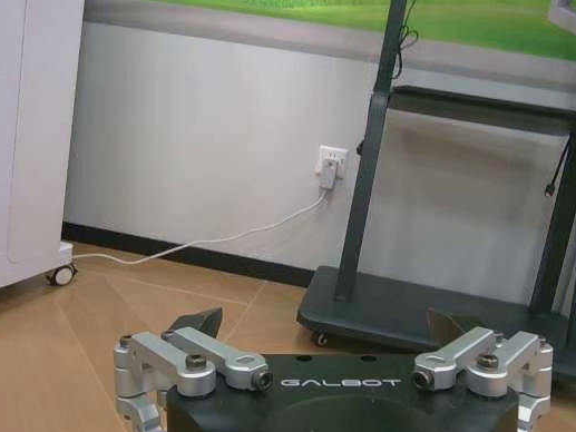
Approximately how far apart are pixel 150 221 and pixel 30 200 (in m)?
0.52

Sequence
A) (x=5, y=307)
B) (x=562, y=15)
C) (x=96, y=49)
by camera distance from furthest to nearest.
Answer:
(x=96, y=49), (x=562, y=15), (x=5, y=307)

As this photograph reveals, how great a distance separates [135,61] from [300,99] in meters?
0.52

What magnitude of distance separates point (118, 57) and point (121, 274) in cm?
65.9

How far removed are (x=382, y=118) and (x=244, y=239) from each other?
580 mm

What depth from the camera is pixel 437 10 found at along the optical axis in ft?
3.91

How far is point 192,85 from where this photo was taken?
1.31m

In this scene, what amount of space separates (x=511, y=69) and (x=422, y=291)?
2.186ft

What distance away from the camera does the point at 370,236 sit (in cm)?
129.5

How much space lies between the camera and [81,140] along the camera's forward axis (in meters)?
1.39

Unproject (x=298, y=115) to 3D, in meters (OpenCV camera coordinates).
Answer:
(0.030, -0.296, 1.282)

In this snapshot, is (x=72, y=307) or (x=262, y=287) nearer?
(x=72, y=307)

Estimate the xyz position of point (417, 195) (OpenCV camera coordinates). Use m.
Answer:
(0.380, -0.060, 1.266)

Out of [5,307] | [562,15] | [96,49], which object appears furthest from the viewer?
[96,49]

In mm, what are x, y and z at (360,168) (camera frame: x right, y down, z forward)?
(169, -110, 1010)

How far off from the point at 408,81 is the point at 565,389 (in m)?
0.86

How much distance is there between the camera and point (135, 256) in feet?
4.50

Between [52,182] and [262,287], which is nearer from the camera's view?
[52,182]

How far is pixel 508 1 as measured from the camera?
1162 millimetres

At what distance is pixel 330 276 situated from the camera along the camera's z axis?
1.18 meters

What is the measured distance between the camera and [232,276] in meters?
1.33

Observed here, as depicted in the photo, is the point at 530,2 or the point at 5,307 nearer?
the point at 5,307

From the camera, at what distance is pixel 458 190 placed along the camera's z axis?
4.093 ft
